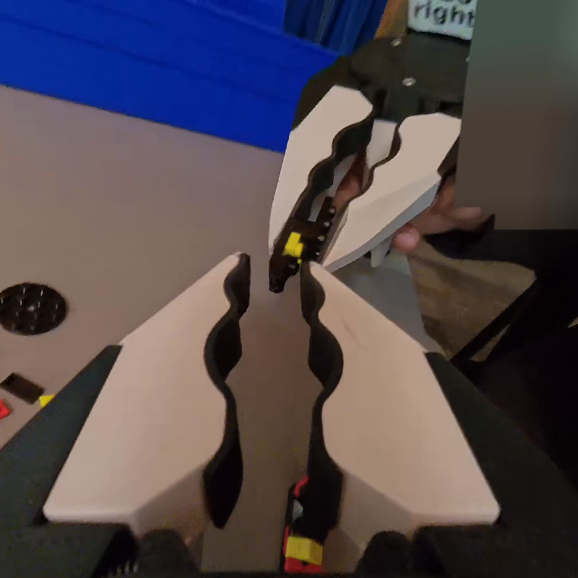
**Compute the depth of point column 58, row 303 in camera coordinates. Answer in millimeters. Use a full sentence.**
Point column 58, row 303 appears at a camera distance of 223 millimetres.

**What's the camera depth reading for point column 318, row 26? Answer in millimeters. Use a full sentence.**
In camera coordinates, point column 318, row 26 has a depth of 1685 millimetres.

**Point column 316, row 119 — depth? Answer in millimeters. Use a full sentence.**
Point column 316, row 119 lies at roughly 205 millimetres from the camera.

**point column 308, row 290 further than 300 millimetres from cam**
nope

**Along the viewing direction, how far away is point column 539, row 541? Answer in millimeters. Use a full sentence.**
The camera is separated from point column 539, row 541 by 60 millimetres.

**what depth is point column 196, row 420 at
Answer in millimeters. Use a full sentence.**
Point column 196, row 420 has a depth from the camera of 77 millimetres.

